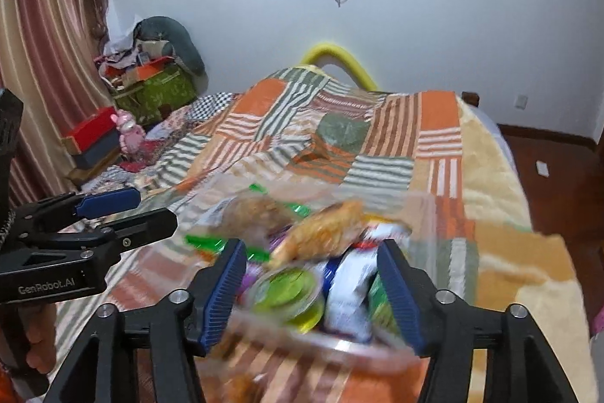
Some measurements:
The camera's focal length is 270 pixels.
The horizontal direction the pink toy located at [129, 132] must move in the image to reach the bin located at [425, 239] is right.
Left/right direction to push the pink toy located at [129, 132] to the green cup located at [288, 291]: right.
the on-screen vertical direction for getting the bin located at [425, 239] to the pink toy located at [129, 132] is up
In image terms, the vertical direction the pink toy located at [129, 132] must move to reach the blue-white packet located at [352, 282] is down.
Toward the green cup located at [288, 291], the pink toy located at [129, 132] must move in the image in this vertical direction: down.
